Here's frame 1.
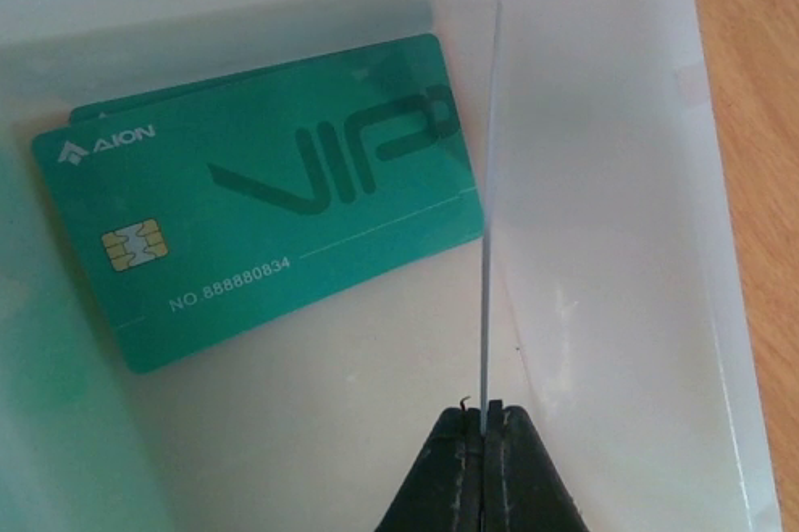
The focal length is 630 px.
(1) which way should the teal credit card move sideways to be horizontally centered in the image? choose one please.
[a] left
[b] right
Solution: b
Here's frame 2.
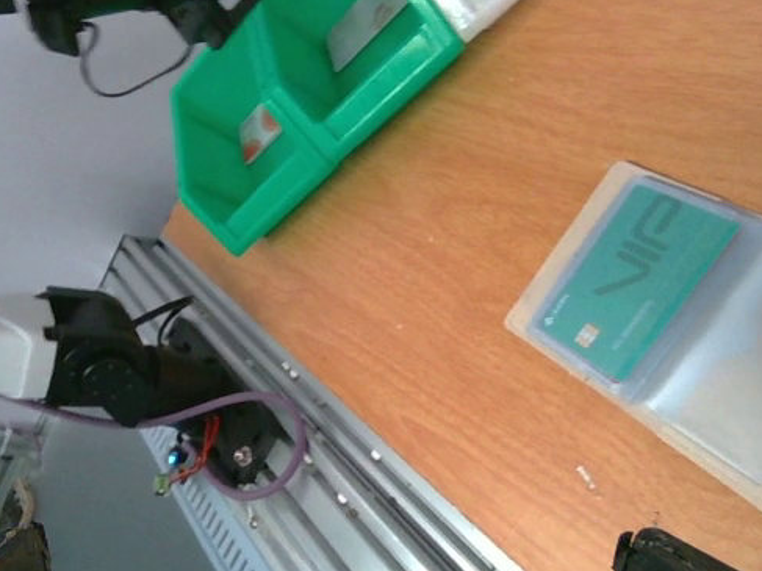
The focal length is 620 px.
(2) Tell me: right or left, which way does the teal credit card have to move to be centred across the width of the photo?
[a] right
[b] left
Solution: b
